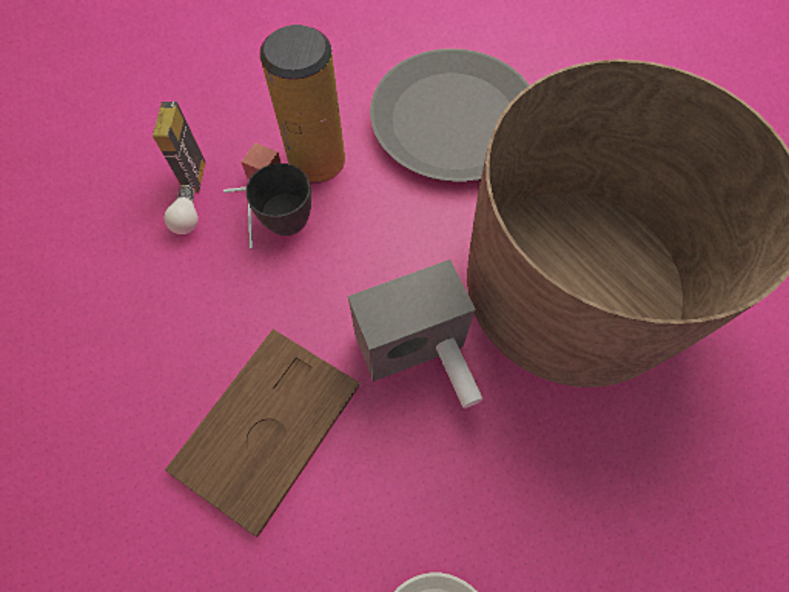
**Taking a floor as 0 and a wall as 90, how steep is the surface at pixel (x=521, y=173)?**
87 deg

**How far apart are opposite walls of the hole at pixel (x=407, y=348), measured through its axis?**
3.2 cm

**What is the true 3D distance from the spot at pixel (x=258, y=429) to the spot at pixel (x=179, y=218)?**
19.2 cm

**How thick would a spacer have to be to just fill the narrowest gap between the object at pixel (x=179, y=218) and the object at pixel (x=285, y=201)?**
5.1 cm

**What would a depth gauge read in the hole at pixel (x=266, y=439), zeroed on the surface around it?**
0.3 cm

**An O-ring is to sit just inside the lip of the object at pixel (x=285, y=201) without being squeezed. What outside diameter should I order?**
5.1 cm

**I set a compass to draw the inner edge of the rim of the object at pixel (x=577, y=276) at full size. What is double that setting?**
18.9 cm

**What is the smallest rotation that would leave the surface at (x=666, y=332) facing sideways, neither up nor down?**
0 deg

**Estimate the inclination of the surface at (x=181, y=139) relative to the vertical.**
0 deg

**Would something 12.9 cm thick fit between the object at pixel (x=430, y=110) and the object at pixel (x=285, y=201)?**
No

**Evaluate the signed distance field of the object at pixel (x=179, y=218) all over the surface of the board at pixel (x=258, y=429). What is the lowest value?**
11.9 cm

